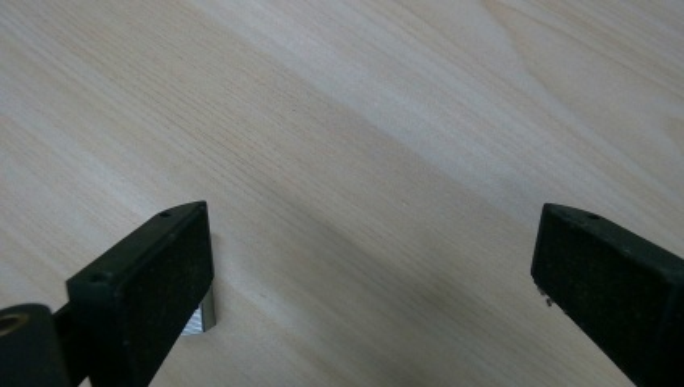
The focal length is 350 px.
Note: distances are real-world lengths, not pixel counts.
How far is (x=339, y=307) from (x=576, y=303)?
2.89 inches

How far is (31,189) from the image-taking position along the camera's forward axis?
0.14 meters

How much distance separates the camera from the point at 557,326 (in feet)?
0.40

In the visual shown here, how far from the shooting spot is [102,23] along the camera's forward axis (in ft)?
0.48

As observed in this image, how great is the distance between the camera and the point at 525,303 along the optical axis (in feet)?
0.41

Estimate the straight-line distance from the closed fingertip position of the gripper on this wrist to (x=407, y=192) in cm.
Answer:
2.5

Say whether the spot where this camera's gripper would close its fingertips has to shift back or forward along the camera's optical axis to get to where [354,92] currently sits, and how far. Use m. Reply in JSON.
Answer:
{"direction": "forward", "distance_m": 0.025}

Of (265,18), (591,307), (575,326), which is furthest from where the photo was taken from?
(265,18)

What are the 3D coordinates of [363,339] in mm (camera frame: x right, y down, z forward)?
(8, 52, 124)

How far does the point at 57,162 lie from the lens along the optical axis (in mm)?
139

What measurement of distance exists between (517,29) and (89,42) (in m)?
0.17

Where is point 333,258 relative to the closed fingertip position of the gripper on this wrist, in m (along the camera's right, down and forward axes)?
(-0.012, 0.018, 0.016)

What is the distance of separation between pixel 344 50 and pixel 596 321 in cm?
11.9

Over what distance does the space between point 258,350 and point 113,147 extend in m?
0.10

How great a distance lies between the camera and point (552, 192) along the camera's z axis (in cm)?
12.9

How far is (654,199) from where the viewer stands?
127 mm

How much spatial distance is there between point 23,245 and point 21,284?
0.01m

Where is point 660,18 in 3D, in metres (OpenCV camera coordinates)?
(0.124, -0.068, 0.136)

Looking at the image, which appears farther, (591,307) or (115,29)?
(115,29)

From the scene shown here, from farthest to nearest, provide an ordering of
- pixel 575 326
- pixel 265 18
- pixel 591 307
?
pixel 265 18 > pixel 575 326 > pixel 591 307

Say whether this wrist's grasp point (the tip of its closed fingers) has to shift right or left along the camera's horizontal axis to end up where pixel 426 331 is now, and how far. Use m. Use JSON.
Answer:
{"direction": "right", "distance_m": 0.021}

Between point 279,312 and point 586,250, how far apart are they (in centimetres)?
9.6

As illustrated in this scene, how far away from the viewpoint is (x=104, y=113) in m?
0.14

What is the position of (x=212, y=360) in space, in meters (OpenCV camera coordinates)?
(-0.047, 0.060, 0.126)

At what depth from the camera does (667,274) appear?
0.06 metres

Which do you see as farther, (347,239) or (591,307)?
(347,239)

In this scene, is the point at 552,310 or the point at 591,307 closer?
the point at 591,307
